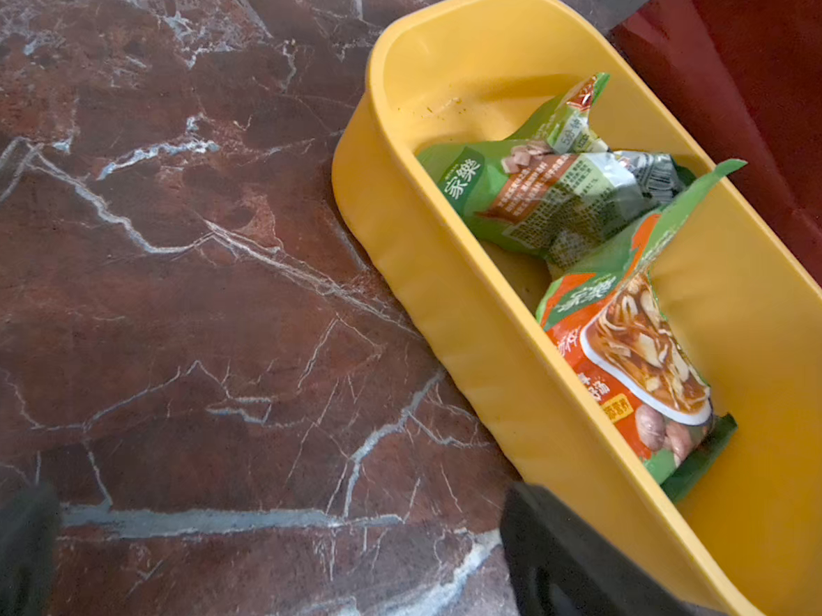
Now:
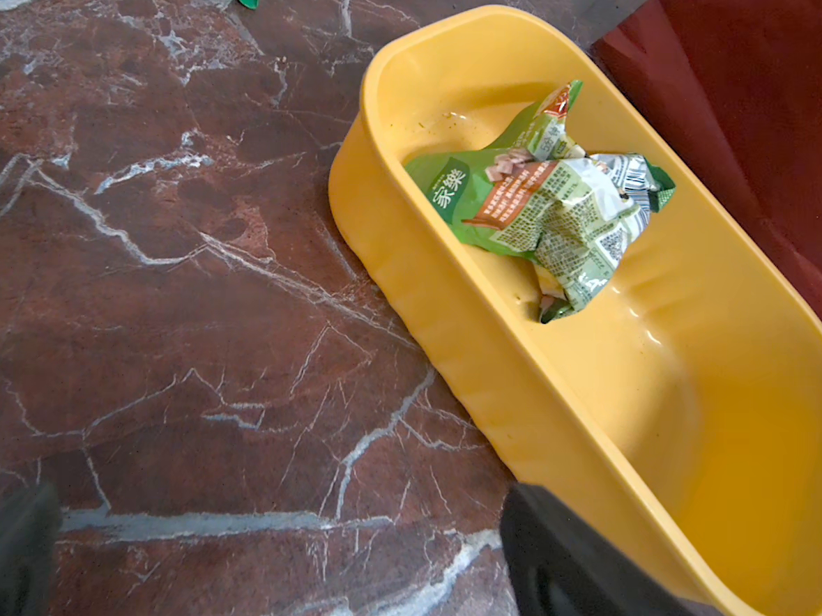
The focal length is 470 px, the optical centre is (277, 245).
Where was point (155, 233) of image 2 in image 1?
[159, 221]
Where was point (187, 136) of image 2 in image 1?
[193, 120]
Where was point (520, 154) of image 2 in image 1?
[538, 146]
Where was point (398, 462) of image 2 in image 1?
[408, 459]
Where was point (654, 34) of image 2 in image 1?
[677, 19]
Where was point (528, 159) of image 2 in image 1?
[547, 151]
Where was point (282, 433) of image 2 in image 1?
[288, 428]
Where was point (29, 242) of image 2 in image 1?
[29, 228]
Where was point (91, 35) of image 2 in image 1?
[94, 15]
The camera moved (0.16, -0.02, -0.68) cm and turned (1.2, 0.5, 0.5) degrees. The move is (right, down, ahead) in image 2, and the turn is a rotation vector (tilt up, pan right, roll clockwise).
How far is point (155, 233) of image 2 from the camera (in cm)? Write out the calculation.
Same point in image 1: (159, 221)
Lens distortion: small
With the camera's turn undone = (159, 221) rotated by (-1.2, -0.5, -0.5) degrees = (155, 232)
Disparity in y = 232 − 233 = -1 px, too small to triangulate
Depth by eye ≈ 20.0 cm
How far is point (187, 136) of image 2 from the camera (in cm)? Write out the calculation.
Same point in image 1: (193, 120)
Lens distortion: small, but non-square pixels can throw off triangulation
Depth by eye ≈ 22.6 cm
